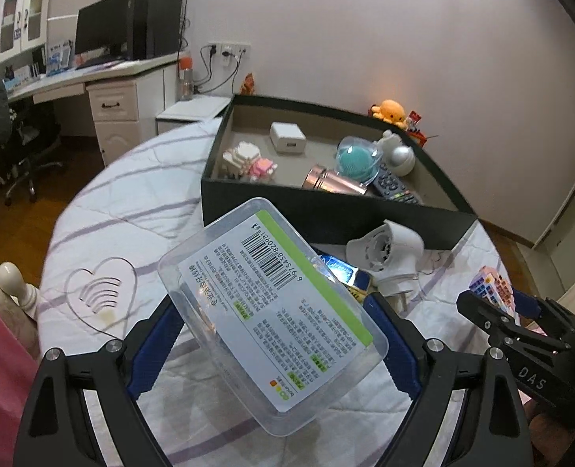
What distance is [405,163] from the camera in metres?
0.309

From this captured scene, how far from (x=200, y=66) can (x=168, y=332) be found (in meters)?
1.502

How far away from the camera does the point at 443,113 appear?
1.178m

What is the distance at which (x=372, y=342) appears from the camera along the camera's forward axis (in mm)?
81

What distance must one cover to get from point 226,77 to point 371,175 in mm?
1294

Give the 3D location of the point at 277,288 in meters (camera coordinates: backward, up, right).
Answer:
(-0.088, -0.020, -0.004)

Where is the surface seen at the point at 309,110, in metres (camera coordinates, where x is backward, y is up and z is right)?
(-0.339, 0.189, 0.037)

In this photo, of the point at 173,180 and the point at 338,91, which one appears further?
the point at 338,91

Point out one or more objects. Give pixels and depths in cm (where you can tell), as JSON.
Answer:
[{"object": "desk", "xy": [81, 79]}, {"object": "dark open storage box", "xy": [333, 213], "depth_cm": 18.5}, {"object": "clear plastic box", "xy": [270, 304]}]

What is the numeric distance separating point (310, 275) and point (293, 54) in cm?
138.4

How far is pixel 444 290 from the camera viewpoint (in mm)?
199

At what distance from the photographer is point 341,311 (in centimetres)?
8.6

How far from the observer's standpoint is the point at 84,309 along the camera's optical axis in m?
0.119

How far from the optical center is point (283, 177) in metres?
0.269

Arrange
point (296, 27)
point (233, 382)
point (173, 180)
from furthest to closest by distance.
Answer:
point (296, 27) → point (173, 180) → point (233, 382)

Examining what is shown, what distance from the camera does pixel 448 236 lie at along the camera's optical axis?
0.225 meters

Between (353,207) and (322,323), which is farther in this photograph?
(353,207)

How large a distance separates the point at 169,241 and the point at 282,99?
0.885 feet
